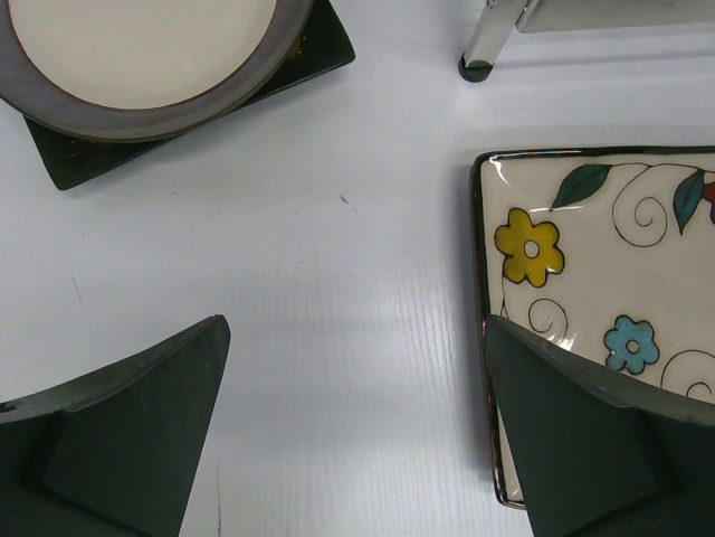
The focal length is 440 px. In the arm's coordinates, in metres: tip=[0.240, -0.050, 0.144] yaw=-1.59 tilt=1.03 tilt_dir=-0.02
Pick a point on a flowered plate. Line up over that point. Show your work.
Flowered plate: at (594, 239)
Going straight down, the gripper lands at: (357, 332)
Error right in the picture ≈ 0.150 m
Error up in the picture ≈ 0.057 m
Picture right, in the arm's axes = (cos(yaw), sin(yaw)) = (cos(-1.59), sin(-1.59)) = (-0.019, -1.000)
Picture up, in the arm's axes = (-sin(yaw), cos(yaw)) = (1.000, -0.019)
Move = error right × picture right + error up × picture up = 0.150 × (-0.019, -1.000) + 0.057 × (1.000, -0.019) = (0.054, -0.151) m
New position = tip + move = (0.240, -0.050) + (0.054, -0.151) = (0.294, -0.201) m
Length of the move = √(0.054² + (-0.151)²) = 0.160 m
Lined up to begin with (within 0.02 m)? 0.160 ≥ 0.02, so no
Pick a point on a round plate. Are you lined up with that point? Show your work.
Round plate: at (26, 88)
Going straight down, the gripper lands at: (357, 332)
Error right in the picture ≈ -0.195 m
Error up in the picture ≈ 0.141 m
Picture right, in the arm's axes = (cos(yaw), sin(yaw)) = (cos(-1.59), sin(-1.59)) = (-0.019, -1.000)
Picture up, in the arm's axes = (-sin(yaw), cos(yaw)) = (1.000, -0.019)
Move = error right × picture right + error up × picture up = -0.195 × (-0.019, -1.000) + 0.141 × (1.000, -0.019) = (0.145, 0.192) m
New position = tip + move = (0.240, -0.050) + (0.145, 0.192) = (0.385, 0.142) m
Length of the move = √(0.145² + 0.192²) = 0.241 m
Lined up (within 0.02 m)? 0.241 ≥ 0.02, so no
